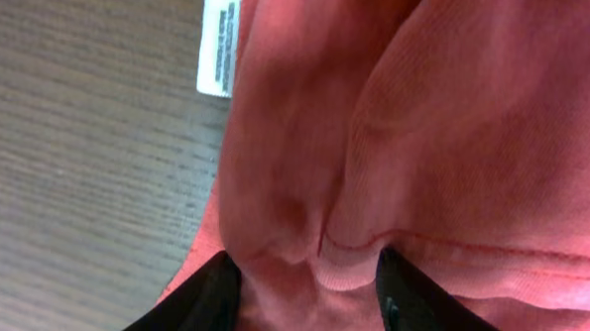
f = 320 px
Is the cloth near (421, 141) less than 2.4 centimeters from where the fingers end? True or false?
false
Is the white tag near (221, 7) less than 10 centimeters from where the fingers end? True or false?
true
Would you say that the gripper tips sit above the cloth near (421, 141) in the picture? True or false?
false
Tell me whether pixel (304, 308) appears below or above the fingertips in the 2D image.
below
